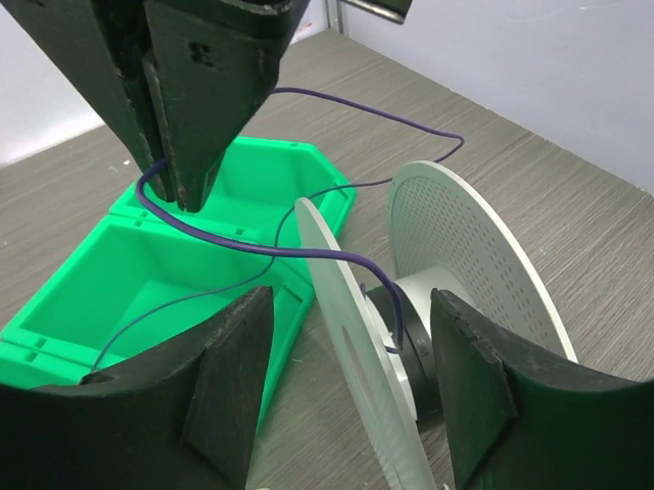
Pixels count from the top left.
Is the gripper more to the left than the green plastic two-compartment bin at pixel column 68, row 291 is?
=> nope
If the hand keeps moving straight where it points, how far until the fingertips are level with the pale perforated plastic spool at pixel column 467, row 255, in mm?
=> 47 millimetres
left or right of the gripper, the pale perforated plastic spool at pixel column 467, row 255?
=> right
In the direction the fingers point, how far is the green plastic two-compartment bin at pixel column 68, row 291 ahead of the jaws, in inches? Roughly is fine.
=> 4 inches
